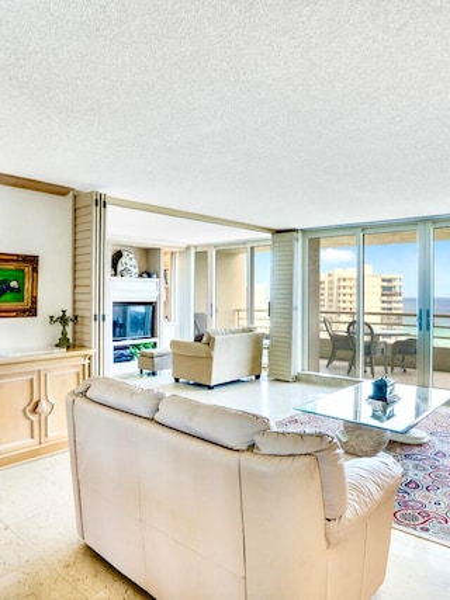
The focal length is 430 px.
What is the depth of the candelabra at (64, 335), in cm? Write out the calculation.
Edges: (63, 309), (63, 349)
Actual size ≈ 36.9 cm
Size in the image = 349 − 309 = 40 px
Depth = focal length × actual size ÷ size in the image = 430 × 36.9 ÷ 40 = 396.7 cm
